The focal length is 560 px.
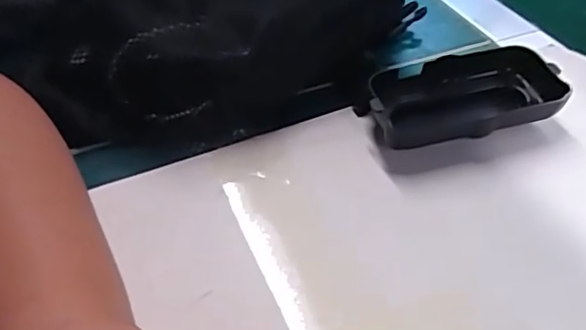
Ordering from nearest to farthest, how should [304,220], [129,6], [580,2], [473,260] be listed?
[473,260], [304,220], [129,6], [580,2]

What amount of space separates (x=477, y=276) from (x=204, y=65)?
18.5 centimetres

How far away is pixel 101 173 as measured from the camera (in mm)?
316

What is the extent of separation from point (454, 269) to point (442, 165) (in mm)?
66

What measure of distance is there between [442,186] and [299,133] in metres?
0.09

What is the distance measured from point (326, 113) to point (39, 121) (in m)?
0.17

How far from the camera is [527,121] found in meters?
0.33

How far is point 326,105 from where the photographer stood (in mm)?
356

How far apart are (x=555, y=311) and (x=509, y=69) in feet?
0.50

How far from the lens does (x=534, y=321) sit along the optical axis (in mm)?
259

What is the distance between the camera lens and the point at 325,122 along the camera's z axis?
0.35m

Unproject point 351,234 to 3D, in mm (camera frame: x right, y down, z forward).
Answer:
(31, 37, 304)

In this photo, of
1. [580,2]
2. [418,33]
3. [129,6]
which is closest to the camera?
[129,6]

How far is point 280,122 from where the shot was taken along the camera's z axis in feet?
1.17

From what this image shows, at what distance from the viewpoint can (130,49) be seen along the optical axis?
1.041ft

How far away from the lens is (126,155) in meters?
0.33

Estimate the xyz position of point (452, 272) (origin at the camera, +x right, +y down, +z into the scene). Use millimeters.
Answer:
(78, 53, 280)

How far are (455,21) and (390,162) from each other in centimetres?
15.7

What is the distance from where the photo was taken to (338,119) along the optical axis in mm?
354

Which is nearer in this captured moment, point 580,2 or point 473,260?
point 473,260

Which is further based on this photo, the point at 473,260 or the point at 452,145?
the point at 452,145

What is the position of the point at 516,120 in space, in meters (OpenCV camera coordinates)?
(0.129, -0.026, 0.333)
